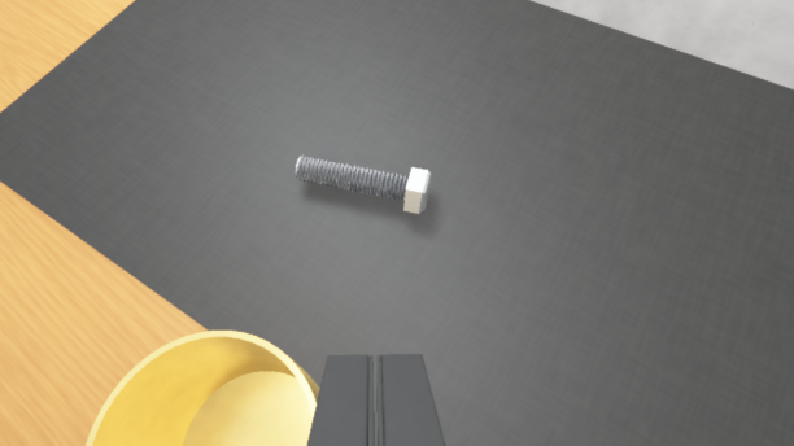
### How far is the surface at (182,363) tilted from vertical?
about 1 degree

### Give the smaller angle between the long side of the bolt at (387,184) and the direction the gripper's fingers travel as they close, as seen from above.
about 16 degrees

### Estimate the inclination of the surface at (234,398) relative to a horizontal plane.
about 0 degrees

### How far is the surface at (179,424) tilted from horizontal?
about 84 degrees

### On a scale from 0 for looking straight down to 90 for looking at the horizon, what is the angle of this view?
about 26 degrees

